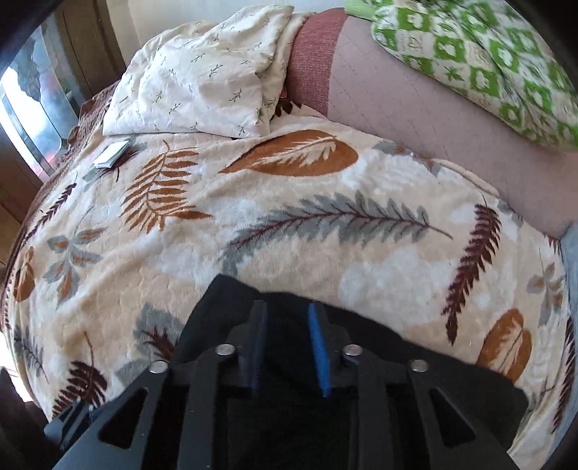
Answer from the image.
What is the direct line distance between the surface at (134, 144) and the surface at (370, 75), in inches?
16.4
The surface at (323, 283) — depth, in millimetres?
194
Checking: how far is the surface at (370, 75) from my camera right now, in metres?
0.237
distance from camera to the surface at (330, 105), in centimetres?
30.3
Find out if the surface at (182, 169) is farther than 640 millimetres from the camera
no
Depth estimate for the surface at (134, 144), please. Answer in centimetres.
30.5
